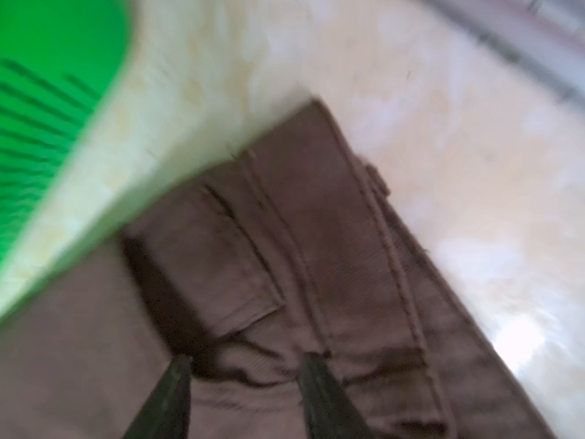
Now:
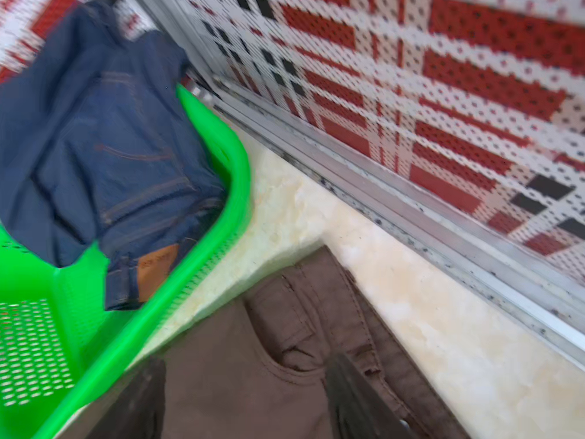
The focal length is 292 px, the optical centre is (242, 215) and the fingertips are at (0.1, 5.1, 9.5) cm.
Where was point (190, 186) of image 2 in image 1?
out of view
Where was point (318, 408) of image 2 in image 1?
out of view
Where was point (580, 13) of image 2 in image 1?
out of view
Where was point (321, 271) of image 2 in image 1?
[302, 172]
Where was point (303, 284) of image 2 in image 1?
[256, 205]
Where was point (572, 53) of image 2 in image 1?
out of view
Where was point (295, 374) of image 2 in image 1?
[242, 391]
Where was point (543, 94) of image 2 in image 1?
out of view
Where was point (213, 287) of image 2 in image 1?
[74, 206]
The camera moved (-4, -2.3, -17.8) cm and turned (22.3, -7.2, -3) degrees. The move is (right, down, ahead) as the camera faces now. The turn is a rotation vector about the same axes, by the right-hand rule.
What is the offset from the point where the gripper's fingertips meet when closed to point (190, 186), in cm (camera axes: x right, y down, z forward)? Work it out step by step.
Same point in image 1: out of view, so can't triangulate
Estimated depth ≈ 33.6 cm
Right of the camera ≈ -6.0 cm
Down from the camera ≈ -3.1 cm
From the fingertips = (right, down, depth) - fingertips = (-6.0, -3.1, 33.6) - (0.1, 5.1, 9.5) = (-6.1, -8.2, 24.1) cm
If I closed now, would that point be between the fingertips? no
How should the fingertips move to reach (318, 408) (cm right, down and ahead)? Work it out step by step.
Same point in image 1: out of view, so can't triangulate
Estimated depth ≈ 25.4 cm
Right of the camera ≈ 6.7 cm
Down from the camera ≈ 15.7 cm
From the fingertips = (right, down, depth) - fingertips = (6.7, 15.7, 25.4) - (0.1, 5.1, 9.5) = (6.6, 10.6, 15.9) cm
If I closed now, would that point be between the fingertips? no
